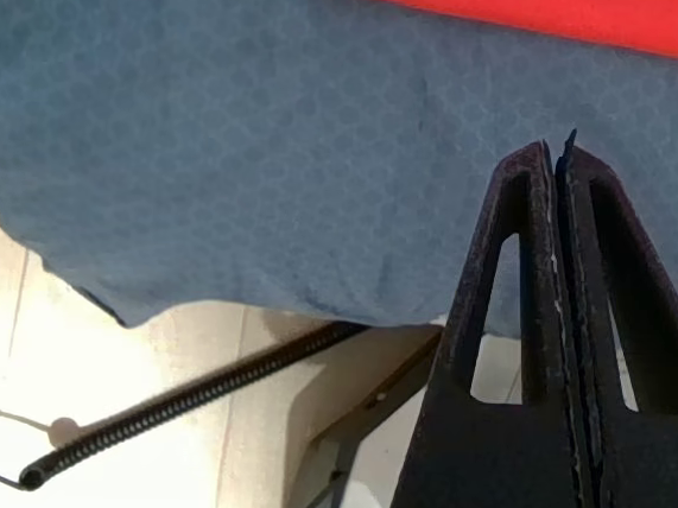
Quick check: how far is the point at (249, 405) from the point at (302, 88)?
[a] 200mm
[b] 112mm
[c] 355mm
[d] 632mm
[d]

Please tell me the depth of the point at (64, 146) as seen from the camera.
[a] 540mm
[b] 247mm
[b]

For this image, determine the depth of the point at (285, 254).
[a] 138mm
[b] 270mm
[b]

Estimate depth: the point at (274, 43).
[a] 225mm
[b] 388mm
[a]

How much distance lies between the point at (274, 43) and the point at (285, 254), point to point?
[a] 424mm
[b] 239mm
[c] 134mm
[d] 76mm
[d]

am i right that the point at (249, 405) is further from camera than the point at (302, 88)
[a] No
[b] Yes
[b]

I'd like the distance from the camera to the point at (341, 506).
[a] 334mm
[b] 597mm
[b]

